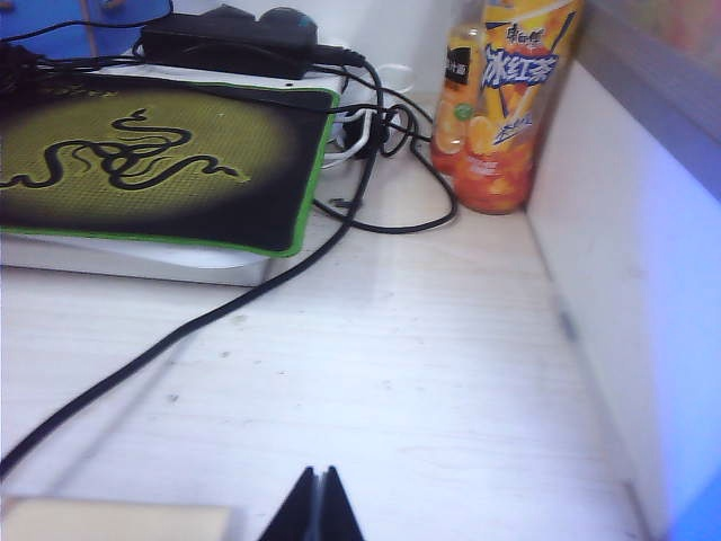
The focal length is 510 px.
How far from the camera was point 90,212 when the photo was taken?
0.949 feet

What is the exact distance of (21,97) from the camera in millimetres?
414

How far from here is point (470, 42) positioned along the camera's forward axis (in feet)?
1.40

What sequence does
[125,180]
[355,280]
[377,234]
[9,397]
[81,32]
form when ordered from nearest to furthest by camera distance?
[9,397] → [125,180] → [355,280] → [377,234] → [81,32]

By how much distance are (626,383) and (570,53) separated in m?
0.25

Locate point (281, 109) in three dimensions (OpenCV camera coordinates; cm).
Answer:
(-7.1, -13.2, 42.5)

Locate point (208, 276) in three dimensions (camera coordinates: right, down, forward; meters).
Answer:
(-0.102, 0.005, 0.331)

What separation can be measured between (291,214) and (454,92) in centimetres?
23.8

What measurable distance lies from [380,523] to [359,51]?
22.84 inches

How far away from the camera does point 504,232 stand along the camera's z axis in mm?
428

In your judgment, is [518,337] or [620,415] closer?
[620,415]

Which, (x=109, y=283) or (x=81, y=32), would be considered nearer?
(x=109, y=283)

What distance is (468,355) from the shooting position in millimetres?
313

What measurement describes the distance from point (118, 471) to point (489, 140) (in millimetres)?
341

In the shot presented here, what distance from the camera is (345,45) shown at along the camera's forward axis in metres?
0.64

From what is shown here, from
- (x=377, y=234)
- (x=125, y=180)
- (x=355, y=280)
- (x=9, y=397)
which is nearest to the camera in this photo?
(x=9, y=397)

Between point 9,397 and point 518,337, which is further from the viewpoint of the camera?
point 518,337

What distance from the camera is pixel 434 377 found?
0.30 meters

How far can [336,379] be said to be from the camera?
0.29 meters

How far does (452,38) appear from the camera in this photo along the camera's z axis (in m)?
0.45

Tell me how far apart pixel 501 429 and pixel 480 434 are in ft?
0.04

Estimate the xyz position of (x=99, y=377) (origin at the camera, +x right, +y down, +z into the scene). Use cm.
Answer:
(-14.6, 5.9, 28.1)

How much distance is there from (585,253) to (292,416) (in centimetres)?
21.0
